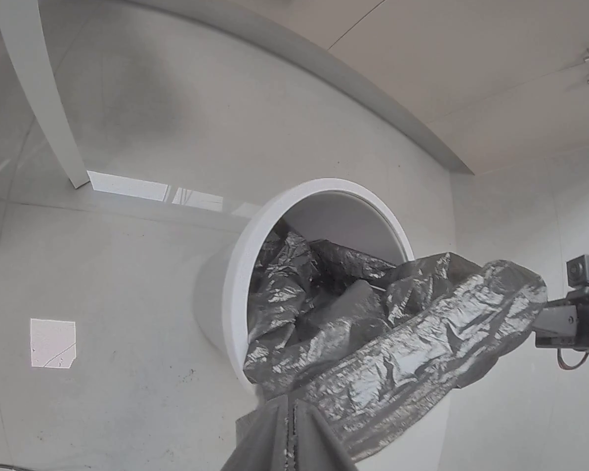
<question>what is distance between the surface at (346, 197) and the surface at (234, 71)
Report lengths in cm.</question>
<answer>It's about 43.0 cm.</answer>
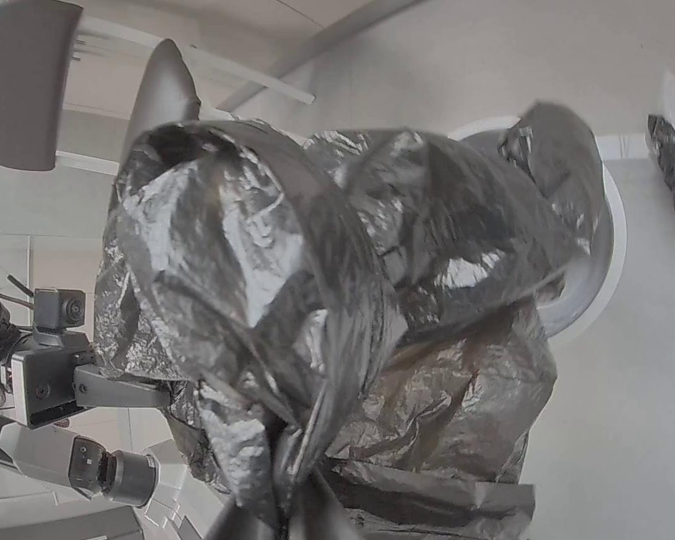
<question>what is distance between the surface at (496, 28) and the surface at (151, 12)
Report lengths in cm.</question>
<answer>It's about 69.9 cm.</answer>
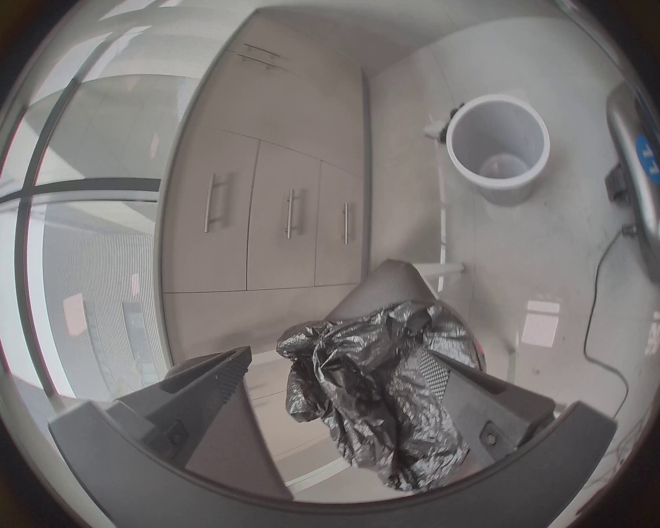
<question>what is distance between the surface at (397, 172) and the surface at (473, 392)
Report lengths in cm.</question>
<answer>It's about 83.6 cm.</answer>
